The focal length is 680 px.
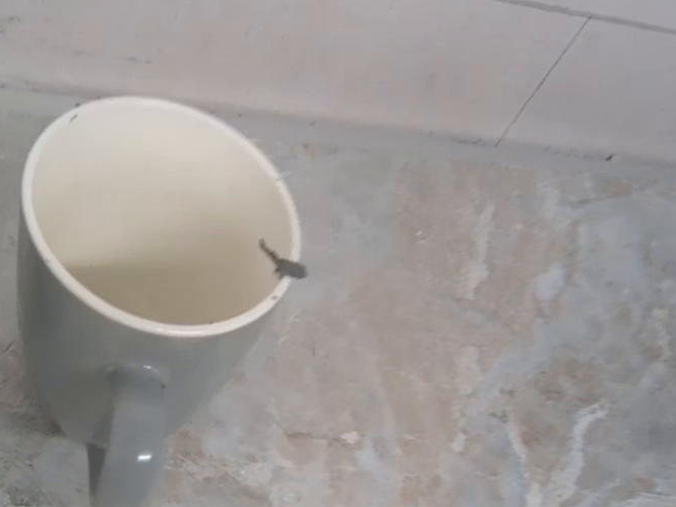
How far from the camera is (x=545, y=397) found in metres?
0.362

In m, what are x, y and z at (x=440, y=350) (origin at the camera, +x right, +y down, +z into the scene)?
(0.046, 0.047, 0.351)

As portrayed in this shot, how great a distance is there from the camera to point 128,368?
170 mm

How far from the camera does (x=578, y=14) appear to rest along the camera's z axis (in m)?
0.460

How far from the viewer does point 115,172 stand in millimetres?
217

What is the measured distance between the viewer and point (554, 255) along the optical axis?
1.424 ft

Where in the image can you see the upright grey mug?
[145,297]

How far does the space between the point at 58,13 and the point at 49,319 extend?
225 millimetres

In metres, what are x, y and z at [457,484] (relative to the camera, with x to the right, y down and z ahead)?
(0.049, 0.096, 0.307)

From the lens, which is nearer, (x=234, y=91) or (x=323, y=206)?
(x=323, y=206)

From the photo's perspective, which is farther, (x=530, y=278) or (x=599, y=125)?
(x=599, y=125)

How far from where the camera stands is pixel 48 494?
0.222 meters

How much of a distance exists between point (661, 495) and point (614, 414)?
4.0 centimetres

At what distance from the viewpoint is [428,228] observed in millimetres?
402

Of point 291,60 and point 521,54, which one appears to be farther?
point 521,54

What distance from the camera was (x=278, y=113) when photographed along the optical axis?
0.436 m

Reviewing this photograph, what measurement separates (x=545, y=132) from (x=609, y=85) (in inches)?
1.69

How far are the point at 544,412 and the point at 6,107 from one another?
300mm
